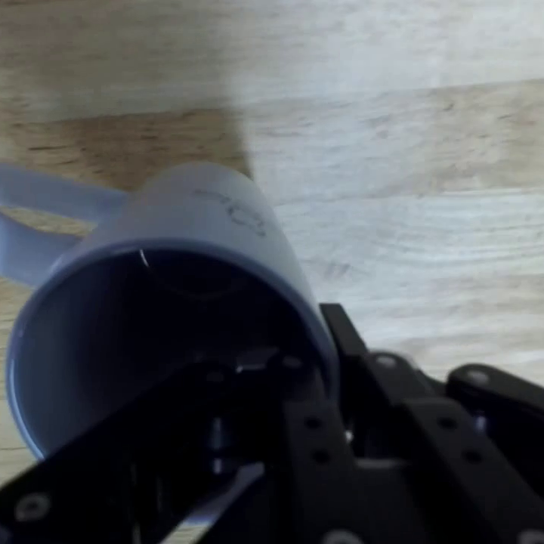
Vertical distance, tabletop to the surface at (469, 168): 0.00 m.
